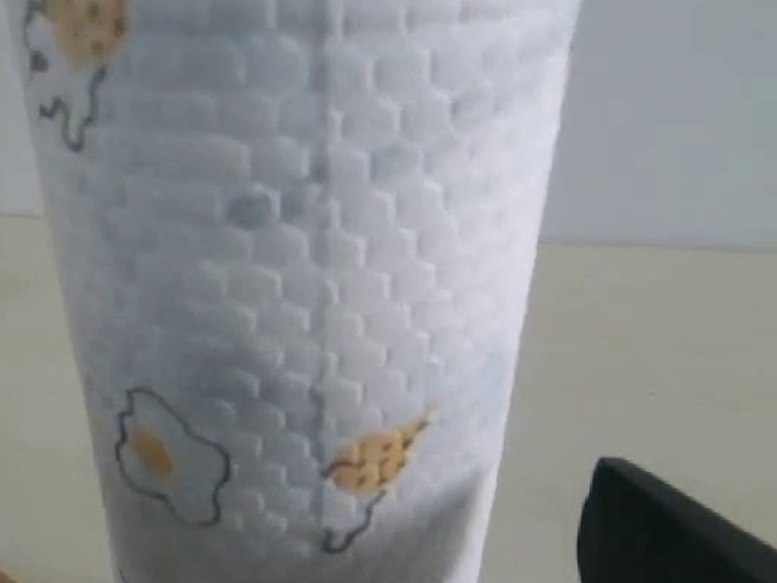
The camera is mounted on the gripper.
Q1. Quick one: fingertip distance to the paper towel roll at pixel (294, 171)? (in centimetres)
A1. 6.0

